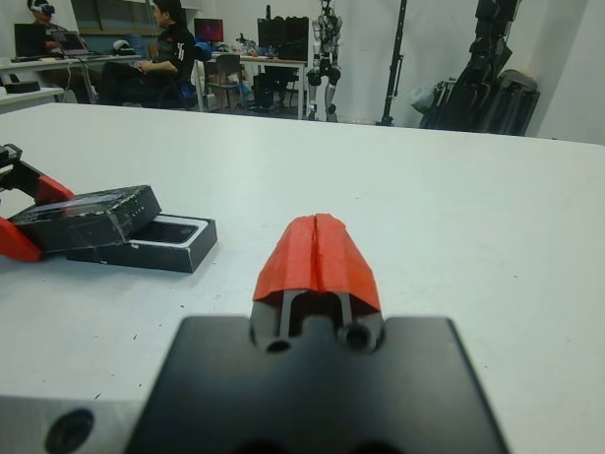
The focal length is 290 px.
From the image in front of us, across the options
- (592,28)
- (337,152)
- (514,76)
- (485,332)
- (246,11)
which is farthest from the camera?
(246,11)

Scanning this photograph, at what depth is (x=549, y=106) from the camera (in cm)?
158.0

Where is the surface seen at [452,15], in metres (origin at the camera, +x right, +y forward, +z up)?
(1.171, 2.358, 1.653)

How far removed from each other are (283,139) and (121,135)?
0.278 m

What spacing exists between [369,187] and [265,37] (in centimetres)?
311.1

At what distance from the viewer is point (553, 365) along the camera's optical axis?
0.159 m

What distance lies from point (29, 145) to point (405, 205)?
22.57 inches

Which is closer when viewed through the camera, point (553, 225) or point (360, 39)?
point (553, 225)

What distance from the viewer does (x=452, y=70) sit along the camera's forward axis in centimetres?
251.4

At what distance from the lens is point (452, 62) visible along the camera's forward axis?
249.0 centimetres

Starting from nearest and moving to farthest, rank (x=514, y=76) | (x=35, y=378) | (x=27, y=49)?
(x=35, y=378) → (x=514, y=76) → (x=27, y=49)

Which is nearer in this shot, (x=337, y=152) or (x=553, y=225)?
(x=553, y=225)

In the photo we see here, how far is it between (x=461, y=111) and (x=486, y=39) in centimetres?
31.7

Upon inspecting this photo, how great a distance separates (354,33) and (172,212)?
2.992m

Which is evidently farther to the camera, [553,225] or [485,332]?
[553,225]

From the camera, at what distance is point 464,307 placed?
7.79 inches

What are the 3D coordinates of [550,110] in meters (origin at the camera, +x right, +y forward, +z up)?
(1.340, 1.569, 0.628)

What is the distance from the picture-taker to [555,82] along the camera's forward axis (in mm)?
1535

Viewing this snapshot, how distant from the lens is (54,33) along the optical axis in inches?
94.86

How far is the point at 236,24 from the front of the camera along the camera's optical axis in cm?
335.8

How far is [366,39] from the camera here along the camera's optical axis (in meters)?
2.695

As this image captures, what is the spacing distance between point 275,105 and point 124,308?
3399mm

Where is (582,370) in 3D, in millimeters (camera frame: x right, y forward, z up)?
(164, 156, -83)
